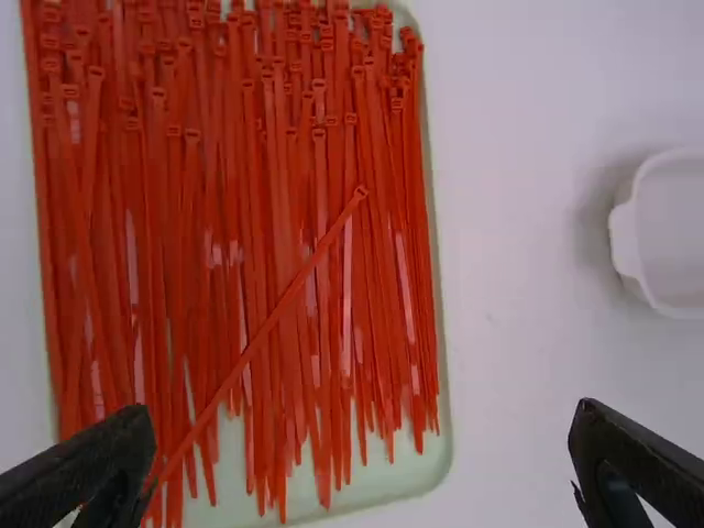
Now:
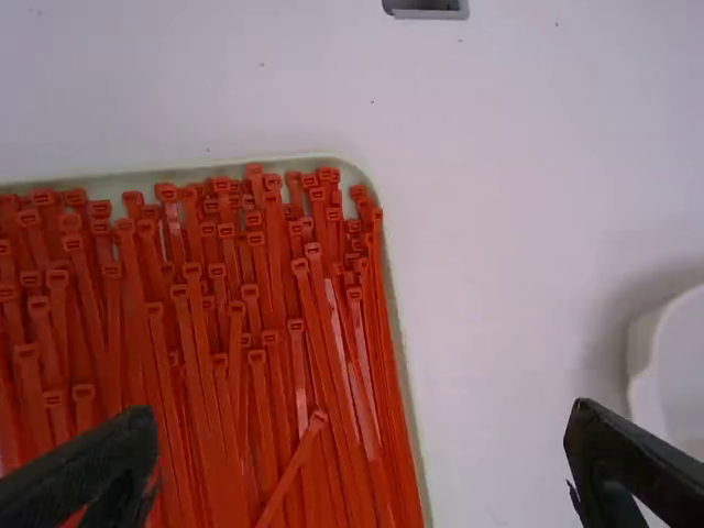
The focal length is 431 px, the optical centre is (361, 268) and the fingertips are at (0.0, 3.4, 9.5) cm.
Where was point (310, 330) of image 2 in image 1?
[361, 124]
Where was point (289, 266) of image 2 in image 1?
[350, 72]
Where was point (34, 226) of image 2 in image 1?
[168, 6]
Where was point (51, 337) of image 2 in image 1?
[175, 86]
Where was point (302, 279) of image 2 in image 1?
[358, 83]
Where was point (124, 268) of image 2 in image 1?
[229, 51]
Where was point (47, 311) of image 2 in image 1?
[174, 68]
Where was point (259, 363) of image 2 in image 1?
[320, 140]
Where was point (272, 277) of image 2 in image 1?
[336, 78]
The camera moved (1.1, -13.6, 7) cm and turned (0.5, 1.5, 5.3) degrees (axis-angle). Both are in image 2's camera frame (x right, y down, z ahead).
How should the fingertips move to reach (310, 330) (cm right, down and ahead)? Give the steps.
In image 1: (361, 124)
Lens distortion: small
With the camera's turn undone = (361, 124) rotated by (-0.5, -1.5, -5.3) degrees = (337, 129)
Parallax in y = 129 - 330 = -201 px
Pixels from centre = 129 - 268 = -139 px
Depth = (focal length * move down - pixels from centre * move ahead) / parallax = (431 * (-13.6) - (-139) * 7) / (-201) = (-5861.6 - (-973)) / (-201) = -4888.6 / (-201) = 24.3 cm
Right of the camera = (x - centre x) * depth / focal length = (310 - 361) * 24.3 / 431 = -2.9 cm
Down from the camera = (y - centre y) * depth / focal length = (330 - 268) * 24.3 / 431 = 3.5 cm
Offset = (right, down, depth) - fingertips = (-2.9, 3.5, 24.3) - (0.0, 3.4, 9.5) = (-2.9, 0.1, 14.8) cm
If I closed now, would that point be between the fingertips? no
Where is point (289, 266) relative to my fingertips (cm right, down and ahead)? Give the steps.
In image 1: (350, 72)
Lens distortion: small
With the camera's turn undone = (350, 72) rotated by (-0.5, -1.5, -5.3) degrees = (321, 79)
Parallax in y = 79 - 266 = -187 px
Pixels from centre = 79 - 268 = -189 px
Depth = (focal length * move down - pixels from centre * move ahead) / parallax = (431 * (-13.6) - (-189) * 7) / (-187) = (-5861.6 - (-1323)) / (-187) = -4538.6 / (-187) = 24.3 cm
Right of the camera = (x - centre x) * depth / focal length = (289 - 361) * 24.3 / 431 = -4.1 cm
Down from the camera = (y - centre y) * depth / focal length = (266 - 268) * 24.3 / 431 = -0.1 cm
Offset = (right, down, depth) - fingertips = (-4.1, -0.1, 24.3) - (0.0, 3.4, 9.5) = (-4.1, -3.5, 14.8) cm
If I closed now, would that point be between the fingertips? no
